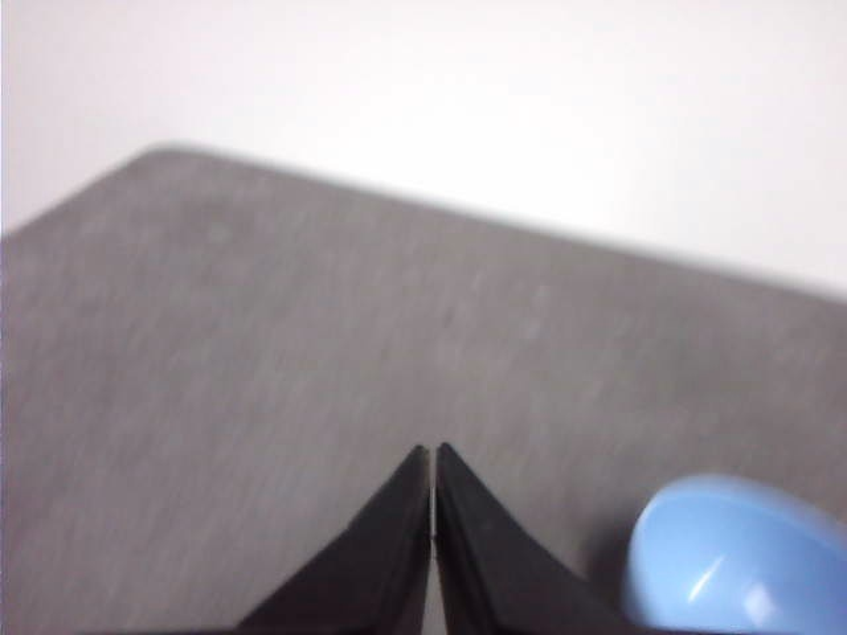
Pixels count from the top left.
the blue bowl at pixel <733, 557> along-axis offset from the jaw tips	14.5 centimetres
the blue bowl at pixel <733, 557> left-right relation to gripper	right
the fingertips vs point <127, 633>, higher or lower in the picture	higher
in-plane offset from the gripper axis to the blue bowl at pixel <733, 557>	right by 15.5 centimetres; down by 15.5 centimetres
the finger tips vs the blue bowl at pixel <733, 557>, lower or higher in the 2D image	higher
